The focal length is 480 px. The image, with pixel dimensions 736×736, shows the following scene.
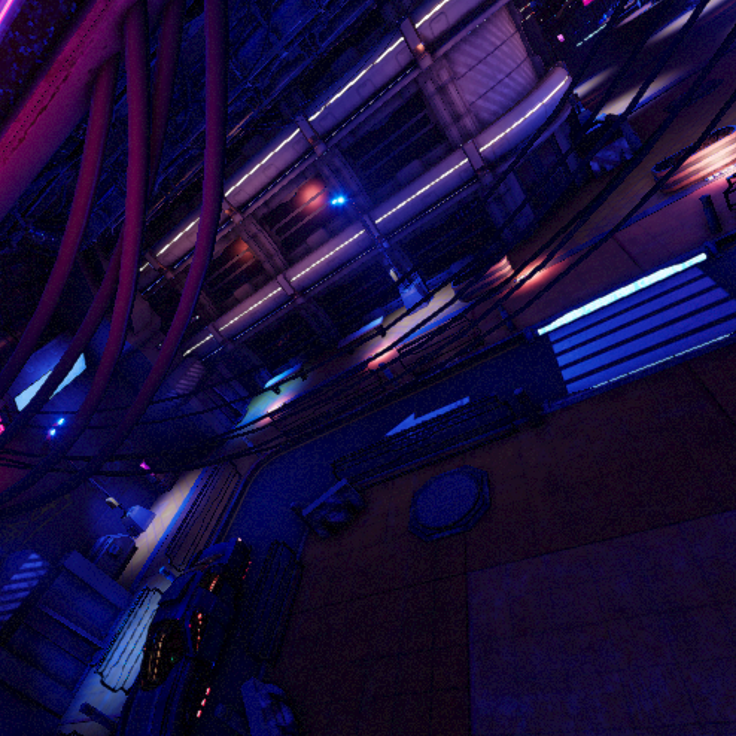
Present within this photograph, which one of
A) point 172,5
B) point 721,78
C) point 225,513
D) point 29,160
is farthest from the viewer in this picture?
point 721,78

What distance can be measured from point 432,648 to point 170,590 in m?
7.08

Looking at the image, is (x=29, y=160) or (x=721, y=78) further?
(x=721, y=78)

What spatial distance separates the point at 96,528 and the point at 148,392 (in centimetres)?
2052

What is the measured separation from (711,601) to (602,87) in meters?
38.2

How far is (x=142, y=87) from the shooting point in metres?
2.37

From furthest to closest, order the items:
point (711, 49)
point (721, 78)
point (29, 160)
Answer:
point (711, 49), point (721, 78), point (29, 160)

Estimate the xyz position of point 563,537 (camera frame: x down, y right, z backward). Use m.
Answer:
(3.04, 3.45, -8.63)

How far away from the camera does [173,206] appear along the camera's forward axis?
23.2 m

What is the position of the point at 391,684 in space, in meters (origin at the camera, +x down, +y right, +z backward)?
(5.58, 0.39, -8.08)

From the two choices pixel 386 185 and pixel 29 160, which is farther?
pixel 386 185

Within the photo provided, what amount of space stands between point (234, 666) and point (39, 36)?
1240 cm

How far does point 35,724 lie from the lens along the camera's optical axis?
39.8ft

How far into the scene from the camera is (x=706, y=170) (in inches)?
642

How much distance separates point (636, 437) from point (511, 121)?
14.0m

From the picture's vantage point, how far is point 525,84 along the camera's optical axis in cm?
1984

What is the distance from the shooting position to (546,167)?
21666 millimetres

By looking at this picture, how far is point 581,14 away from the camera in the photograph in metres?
64.8

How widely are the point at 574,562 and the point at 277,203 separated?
19.5m

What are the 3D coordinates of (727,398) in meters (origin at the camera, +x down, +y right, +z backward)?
(0.59, 6.42, -9.14)

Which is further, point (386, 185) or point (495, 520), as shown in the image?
point (386, 185)

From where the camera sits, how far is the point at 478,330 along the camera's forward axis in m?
15.8

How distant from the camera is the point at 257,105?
17.1 m
